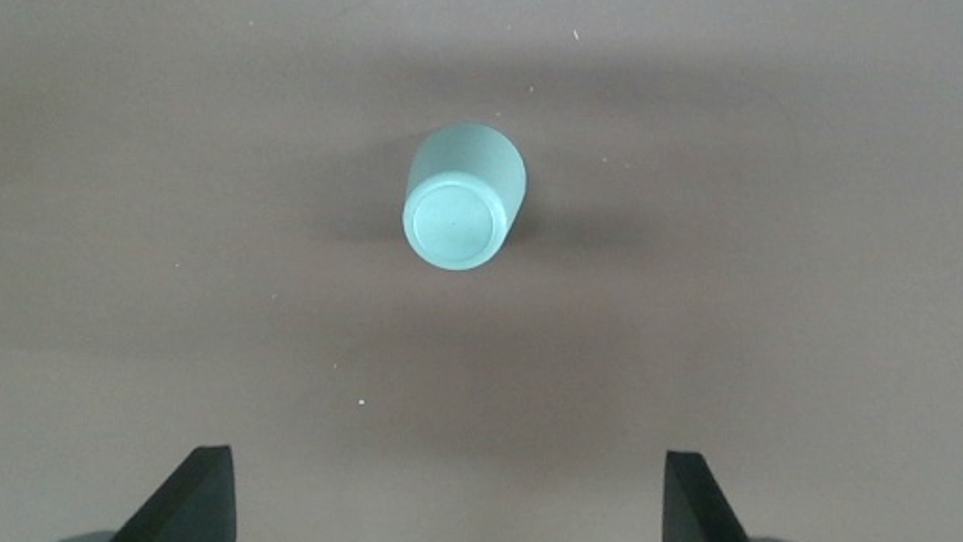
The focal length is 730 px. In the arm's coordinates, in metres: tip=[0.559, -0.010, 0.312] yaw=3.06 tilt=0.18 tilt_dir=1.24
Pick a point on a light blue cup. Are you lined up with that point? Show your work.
Light blue cup: pixel (469, 170)
Spot straight below the gripper: (500, 180)
Gap right in the image ~ -0.017 m
Gap up in the image ~ 0.008 m
Image right, in the arm's axes = (cos(yaw), sin(yaw)) = (cos(3.06), sin(3.06)) = (-0.997, 0.082)
Image up, in the arm's axes = (-sin(yaw), cos(yaw)) = (-0.082, -0.997)
Move = gap right * image right + gap up * image up = -0.017 * (-0.997, 0.082) + 0.008 * (-0.082, -0.997) = (0.016, -0.009) m
New position = tip + move = (0.559, -0.010) + (0.016, -0.009) = (0.575, -0.019) m
Distance to move = sqrt(0.016**2 + (-0.009)**2) = 0.018 m
Lined up (within 0.02 m)? 0.018 < 0.02, so yes
